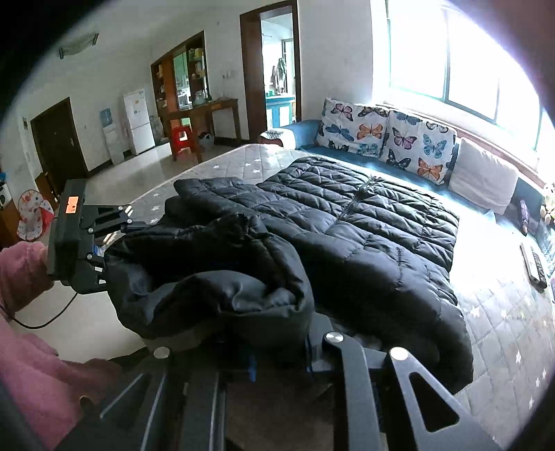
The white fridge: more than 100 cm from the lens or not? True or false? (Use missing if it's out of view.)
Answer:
True
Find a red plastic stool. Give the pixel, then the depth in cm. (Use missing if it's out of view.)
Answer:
(182, 137), 240.7 cm
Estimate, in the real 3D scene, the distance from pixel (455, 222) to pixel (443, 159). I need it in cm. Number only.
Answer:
116.4
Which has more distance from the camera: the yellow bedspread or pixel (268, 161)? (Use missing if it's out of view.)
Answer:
missing
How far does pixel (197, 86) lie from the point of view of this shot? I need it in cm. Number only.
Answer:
218.6
